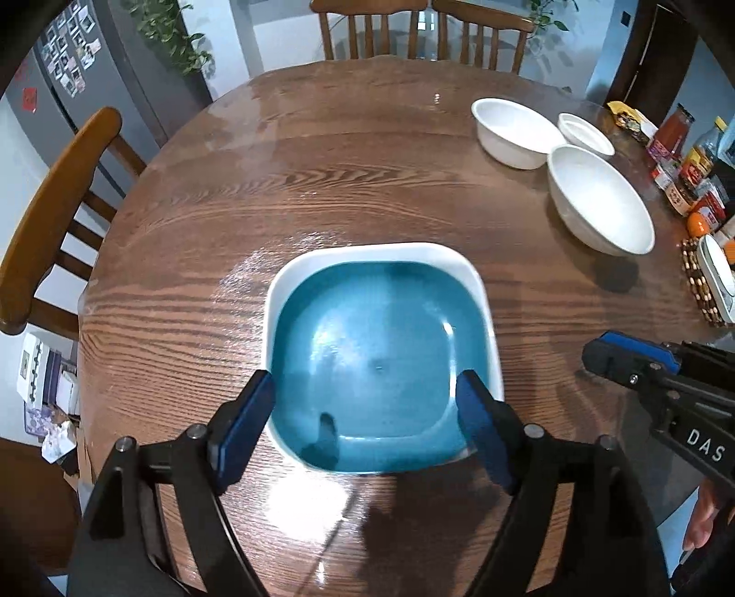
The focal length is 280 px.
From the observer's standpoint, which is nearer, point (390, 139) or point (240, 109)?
point (390, 139)

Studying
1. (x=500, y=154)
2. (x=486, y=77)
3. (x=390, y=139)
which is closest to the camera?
(x=500, y=154)

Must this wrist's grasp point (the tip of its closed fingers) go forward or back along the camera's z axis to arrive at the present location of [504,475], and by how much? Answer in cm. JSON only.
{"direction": "back", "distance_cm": 6.8}

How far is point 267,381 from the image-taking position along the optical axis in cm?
10.7

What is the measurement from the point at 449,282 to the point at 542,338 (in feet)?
0.313

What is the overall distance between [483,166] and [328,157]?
0.173 metres

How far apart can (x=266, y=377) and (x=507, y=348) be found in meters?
0.168

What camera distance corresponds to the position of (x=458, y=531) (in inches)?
5.40

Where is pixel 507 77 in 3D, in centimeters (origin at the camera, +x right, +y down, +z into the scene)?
(29.8, -48.1, 40.9)

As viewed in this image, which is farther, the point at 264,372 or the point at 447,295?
the point at 447,295

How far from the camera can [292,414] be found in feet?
0.521

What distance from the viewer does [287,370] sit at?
0.169 meters

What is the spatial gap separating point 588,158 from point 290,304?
0.341 metres

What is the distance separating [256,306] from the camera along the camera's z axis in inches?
8.31

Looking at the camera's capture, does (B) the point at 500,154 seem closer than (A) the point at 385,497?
No

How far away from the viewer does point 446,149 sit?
0.933ft

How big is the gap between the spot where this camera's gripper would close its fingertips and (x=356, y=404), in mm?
49

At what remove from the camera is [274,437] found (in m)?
0.144

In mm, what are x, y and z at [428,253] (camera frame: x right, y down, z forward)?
(42, -34, 196)

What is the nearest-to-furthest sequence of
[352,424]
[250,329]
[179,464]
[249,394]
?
[179,464], [249,394], [352,424], [250,329]

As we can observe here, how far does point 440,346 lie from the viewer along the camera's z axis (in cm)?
17.9

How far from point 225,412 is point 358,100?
423mm

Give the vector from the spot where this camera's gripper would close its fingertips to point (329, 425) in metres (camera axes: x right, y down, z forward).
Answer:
(-0.024, 0.043, 0.031)

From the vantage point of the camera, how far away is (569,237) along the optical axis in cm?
23.2

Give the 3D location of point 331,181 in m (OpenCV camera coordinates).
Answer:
(-0.038, -0.119, 0.265)

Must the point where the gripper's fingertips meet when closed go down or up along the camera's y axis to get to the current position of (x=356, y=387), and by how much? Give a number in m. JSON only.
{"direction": "down", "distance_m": 0.020}

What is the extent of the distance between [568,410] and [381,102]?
43.3 centimetres
